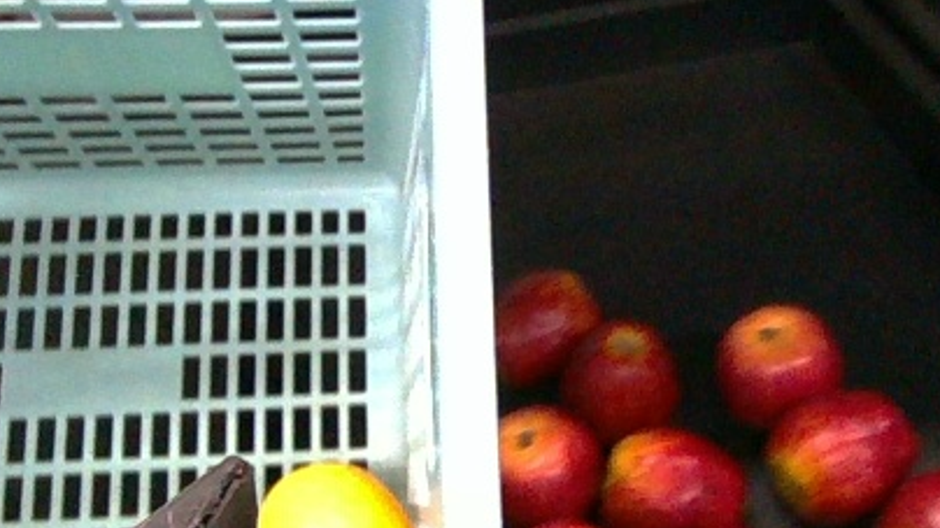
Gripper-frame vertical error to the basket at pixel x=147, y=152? 9.2 cm down
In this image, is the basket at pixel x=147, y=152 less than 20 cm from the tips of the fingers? no
